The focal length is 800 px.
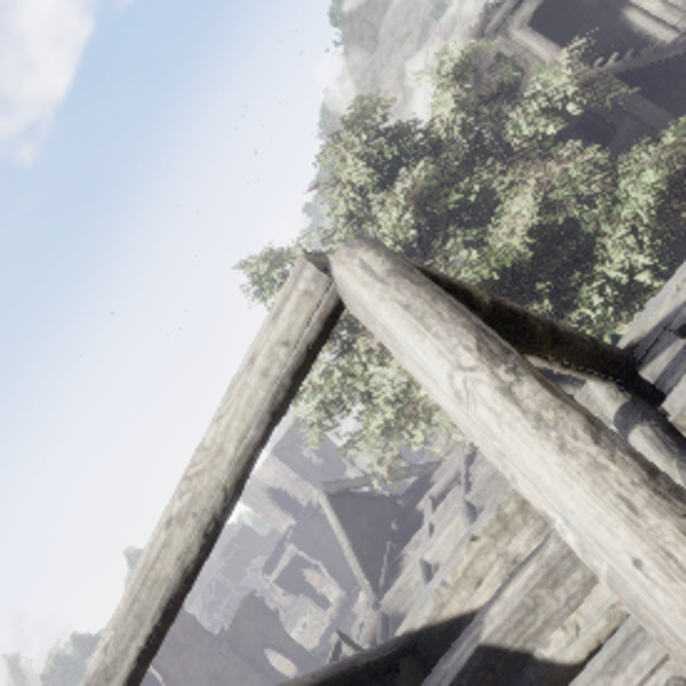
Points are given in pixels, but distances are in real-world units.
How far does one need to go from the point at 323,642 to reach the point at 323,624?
3.88 meters

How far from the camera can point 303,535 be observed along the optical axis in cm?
6040

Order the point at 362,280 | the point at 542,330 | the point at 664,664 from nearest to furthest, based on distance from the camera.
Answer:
the point at 664,664, the point at 362,280, the point at 542,330

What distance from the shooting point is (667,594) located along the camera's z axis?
2895mm

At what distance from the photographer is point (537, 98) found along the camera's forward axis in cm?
1767

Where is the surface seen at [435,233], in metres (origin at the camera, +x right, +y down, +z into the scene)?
(2.02, -2.65, 18.89)

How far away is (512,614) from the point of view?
26.2ft

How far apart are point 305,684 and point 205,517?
12.7 ft

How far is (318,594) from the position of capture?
61.6 metres

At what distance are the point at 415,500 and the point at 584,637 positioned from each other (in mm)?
24345

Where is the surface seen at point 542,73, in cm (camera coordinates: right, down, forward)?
(430, -606, 1798)

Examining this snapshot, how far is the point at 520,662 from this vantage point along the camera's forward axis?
26.5 ft

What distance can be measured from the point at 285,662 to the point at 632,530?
226 feet

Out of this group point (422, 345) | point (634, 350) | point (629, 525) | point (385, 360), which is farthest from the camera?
point (385, 360)

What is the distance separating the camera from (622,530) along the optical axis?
310 cm

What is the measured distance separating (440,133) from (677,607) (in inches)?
610

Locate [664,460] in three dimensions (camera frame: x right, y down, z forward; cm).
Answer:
(253, 89, 707)

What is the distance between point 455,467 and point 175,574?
24.5 meters

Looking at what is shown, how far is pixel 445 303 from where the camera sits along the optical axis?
4.49 meters

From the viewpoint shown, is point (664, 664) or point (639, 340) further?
point (639, 340)

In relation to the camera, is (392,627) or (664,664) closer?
(664,664)

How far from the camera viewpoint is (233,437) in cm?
565

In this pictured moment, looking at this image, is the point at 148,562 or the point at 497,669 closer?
the point at 148,562
